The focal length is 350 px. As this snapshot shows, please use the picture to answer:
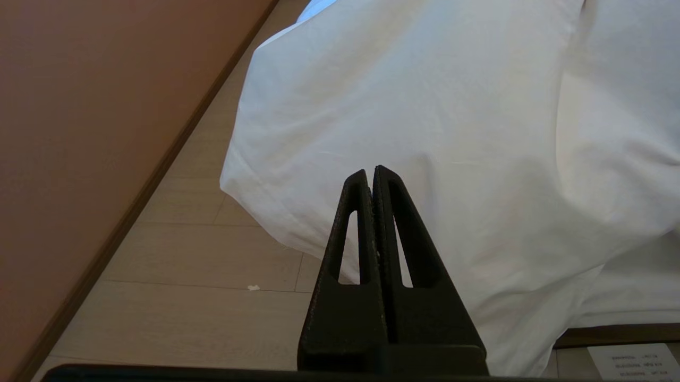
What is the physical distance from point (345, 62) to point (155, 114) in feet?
3.618

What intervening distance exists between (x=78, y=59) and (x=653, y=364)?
1429mm

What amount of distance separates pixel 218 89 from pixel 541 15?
1.492 metres

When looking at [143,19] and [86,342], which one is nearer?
[86,342]

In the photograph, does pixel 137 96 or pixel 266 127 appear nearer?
pixel 266 127

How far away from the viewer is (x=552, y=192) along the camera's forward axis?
0.255 metres

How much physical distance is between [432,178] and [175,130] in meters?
1.236

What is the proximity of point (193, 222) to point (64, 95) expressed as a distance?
1.473 ft

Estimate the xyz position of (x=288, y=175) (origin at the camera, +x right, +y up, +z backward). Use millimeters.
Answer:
(-51, 18, -340)

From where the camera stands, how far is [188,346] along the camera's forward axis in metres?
0.784

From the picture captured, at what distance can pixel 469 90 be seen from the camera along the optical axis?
24.1 centimetres

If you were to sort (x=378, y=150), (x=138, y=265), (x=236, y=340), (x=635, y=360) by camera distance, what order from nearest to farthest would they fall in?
(x=378, y=150) → (x=635, y=360) → (x=236, y=340) → (x=138, y=265)

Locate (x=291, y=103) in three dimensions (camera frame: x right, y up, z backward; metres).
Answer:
(-0.046, 0.085, -0.325)

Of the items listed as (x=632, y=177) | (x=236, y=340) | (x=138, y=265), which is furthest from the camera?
(x=138, y=265)

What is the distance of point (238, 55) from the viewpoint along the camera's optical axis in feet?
5.732

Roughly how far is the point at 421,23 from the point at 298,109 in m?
0.127

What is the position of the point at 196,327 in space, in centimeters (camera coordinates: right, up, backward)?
(-33.9, -31.2, -81.0)

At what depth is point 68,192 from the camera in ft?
2.864

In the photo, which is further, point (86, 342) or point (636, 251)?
point (86, 342)

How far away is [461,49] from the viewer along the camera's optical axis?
241 millimetres

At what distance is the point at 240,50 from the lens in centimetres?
175.9

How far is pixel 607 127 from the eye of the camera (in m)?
0.228

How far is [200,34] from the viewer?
1.419 metres
